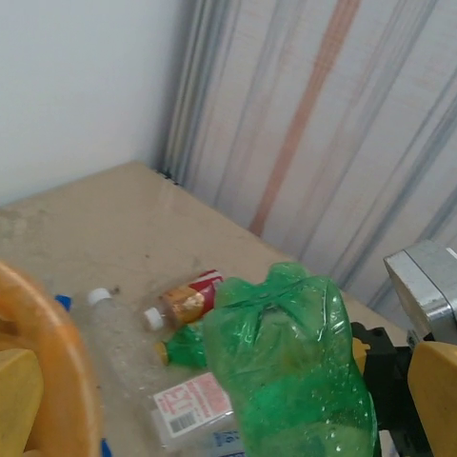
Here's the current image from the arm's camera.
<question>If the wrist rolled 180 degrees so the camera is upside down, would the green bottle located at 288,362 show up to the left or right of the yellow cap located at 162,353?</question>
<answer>left</answer>
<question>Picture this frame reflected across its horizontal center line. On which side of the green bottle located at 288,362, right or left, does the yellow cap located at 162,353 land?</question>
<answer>left</answer>
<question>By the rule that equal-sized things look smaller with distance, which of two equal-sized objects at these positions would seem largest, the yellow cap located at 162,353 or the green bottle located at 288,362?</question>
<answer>the green bottle</answer>
